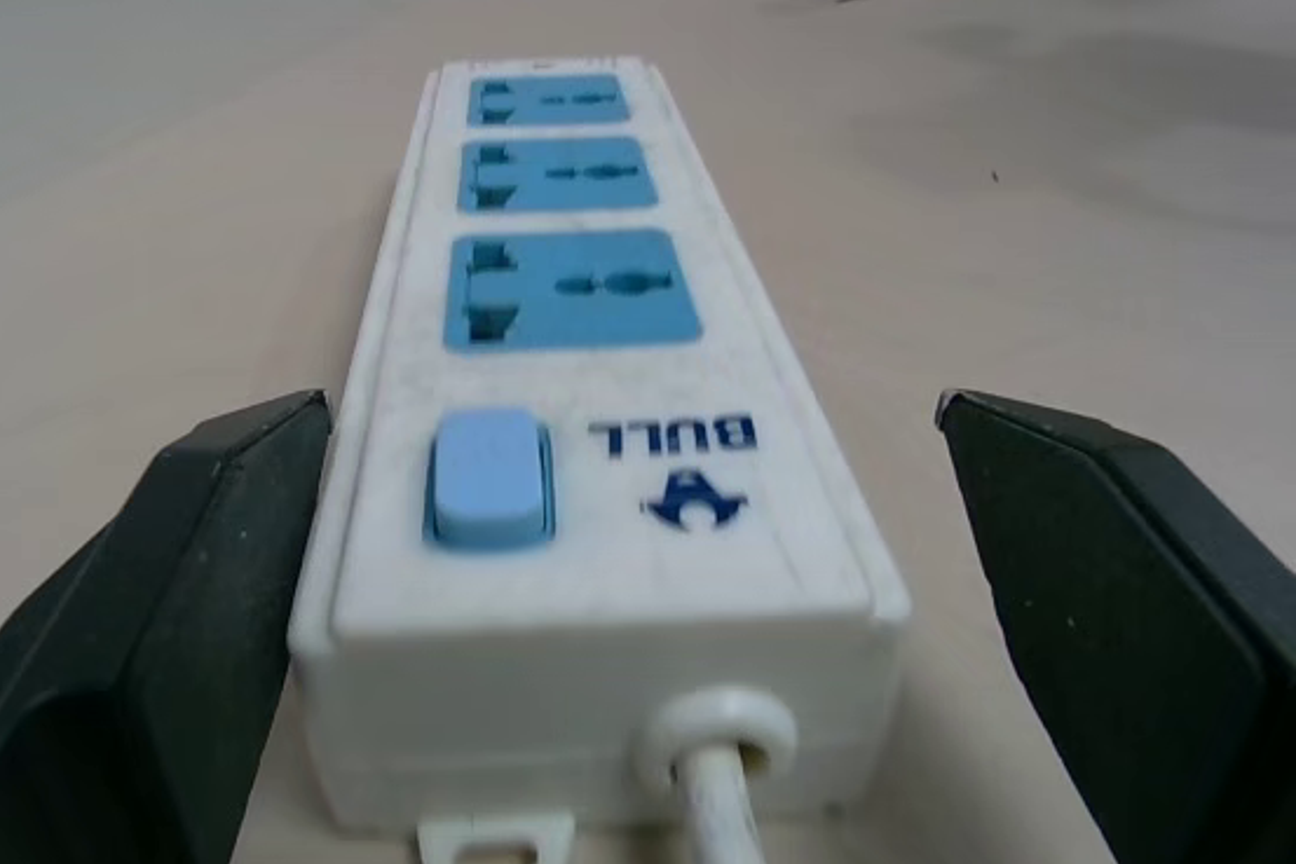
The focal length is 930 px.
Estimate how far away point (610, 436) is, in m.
0.10
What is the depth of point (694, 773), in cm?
8.5
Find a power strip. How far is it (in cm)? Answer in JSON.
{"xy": [596, 558], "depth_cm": 8.8}
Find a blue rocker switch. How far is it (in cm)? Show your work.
Position in the image: (490, 453)
Endpoints: (432, 480), (549, 480)
Size in the image = 549 - 432 = 117 px
Physical size ≈ 1.2 cm
Distance = focal length * physical size / size in the image = 930 * 1.2 / 117 = 9.5 cm
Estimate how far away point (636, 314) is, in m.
0.12
